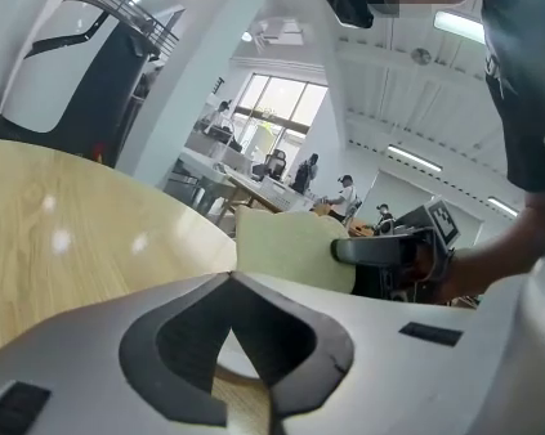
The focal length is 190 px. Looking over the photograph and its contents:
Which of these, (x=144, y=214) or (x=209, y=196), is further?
(x=209, y=196)

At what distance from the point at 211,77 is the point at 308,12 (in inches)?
64.40

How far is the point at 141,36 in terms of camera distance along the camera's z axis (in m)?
0.631

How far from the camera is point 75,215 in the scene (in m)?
0.186

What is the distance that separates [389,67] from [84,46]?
9.186 feet

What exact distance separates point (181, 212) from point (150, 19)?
7487 millimetres

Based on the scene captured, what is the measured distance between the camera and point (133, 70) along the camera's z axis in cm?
72.5

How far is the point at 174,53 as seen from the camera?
688 mm

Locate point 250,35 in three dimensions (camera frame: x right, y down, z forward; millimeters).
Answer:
(-455, -6021, 4765)

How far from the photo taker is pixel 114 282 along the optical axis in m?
0.161

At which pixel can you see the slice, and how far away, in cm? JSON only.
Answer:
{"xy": [290, 243], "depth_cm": 20.4}

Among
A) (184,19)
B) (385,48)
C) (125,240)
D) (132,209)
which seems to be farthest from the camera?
(184,19)

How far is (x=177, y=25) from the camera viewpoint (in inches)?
159.26

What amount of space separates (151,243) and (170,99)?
742mm

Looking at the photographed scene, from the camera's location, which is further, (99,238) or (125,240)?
(125,240)

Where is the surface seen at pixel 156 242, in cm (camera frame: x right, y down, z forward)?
(-17.4, 4.5, 27.0)

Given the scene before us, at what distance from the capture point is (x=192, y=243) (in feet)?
1.104

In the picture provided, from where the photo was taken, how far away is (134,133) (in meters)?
0.758
